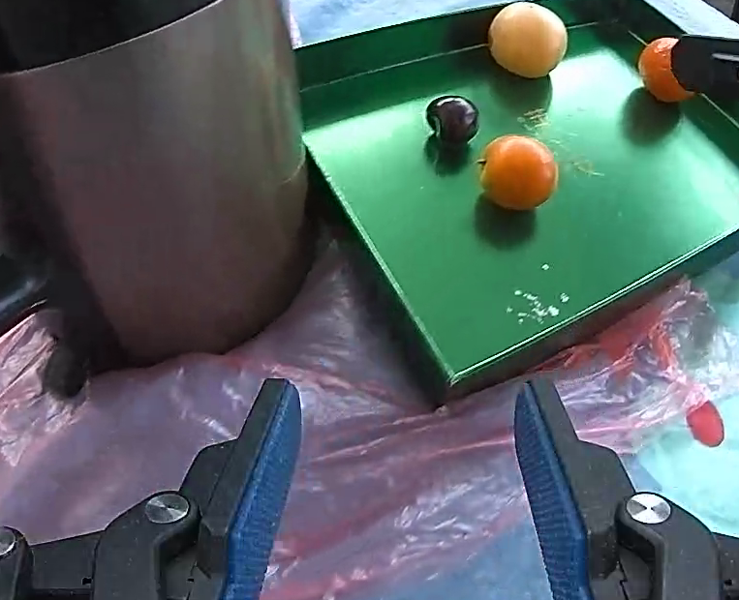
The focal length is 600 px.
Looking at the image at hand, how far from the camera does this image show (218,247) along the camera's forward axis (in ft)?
0.700

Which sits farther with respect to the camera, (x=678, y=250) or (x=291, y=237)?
(x=678, y=250)

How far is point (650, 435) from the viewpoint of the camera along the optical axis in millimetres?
225

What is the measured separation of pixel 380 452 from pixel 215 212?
10.7 cm

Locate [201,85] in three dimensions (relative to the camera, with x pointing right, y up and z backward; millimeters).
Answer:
(-49, 60, -158)

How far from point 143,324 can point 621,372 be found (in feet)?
0.661

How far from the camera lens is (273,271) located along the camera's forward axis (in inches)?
9.84

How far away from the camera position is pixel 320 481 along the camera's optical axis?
8.49 inches

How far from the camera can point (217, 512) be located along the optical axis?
3.22 inches

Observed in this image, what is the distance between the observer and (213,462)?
9.4 cm

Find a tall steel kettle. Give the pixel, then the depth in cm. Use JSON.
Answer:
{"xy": [129, 53], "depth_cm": 13.5}

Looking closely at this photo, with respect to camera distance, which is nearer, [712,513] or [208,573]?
[208,573]

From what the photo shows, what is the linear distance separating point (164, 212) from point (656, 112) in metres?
0.320

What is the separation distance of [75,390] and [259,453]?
172 millimetres

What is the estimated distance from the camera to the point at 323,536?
205 mm

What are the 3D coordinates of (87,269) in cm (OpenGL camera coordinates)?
(-9.9, 0.9, -19.3)

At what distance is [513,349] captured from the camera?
8.73 inches

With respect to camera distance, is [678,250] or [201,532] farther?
[678,250]
